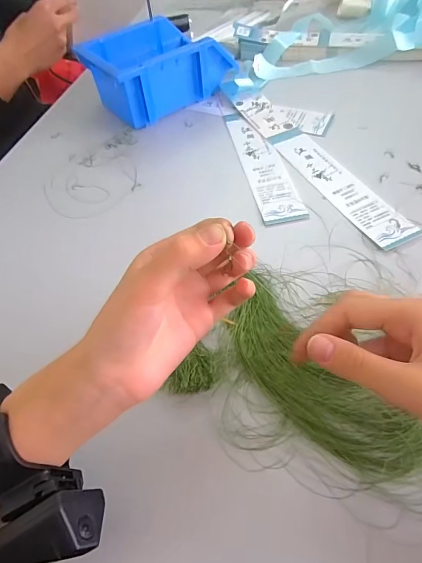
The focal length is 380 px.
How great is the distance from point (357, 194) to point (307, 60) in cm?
30.1

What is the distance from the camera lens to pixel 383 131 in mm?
465

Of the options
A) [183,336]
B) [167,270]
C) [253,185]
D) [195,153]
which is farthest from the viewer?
[195,153]

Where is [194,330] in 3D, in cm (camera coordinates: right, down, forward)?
(-1.1, 3.2, 24.4)

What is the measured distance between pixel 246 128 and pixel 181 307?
1.109ft

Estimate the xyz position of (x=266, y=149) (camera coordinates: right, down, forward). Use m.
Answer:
(0.068, -0.162, 0.464)

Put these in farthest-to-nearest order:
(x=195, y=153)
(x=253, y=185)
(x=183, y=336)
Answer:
(x=195, y=153)
(x=253, y=185)
(x=183, y=336)

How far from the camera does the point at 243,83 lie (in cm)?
55.9

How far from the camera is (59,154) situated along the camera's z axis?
48.1 cm

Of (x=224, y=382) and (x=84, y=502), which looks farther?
(x=224, y=382)

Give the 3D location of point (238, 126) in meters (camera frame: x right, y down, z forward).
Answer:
(0.037, -0.203, 0.495)

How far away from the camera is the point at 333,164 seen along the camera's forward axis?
0.435 metres

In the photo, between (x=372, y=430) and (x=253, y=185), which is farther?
(x=253, y=185)

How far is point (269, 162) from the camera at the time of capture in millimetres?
449

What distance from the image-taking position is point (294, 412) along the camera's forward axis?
272 millimetres

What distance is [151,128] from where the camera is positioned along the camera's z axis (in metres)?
0.506

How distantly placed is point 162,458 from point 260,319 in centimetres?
12.9

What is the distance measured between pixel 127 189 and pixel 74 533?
1.111ft

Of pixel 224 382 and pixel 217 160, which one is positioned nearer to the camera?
pixel 224 382

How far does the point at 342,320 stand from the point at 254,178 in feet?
0.858

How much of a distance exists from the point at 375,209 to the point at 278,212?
0.320ft

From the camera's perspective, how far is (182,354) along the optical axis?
23.7 cm

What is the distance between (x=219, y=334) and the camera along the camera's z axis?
31.4 cm
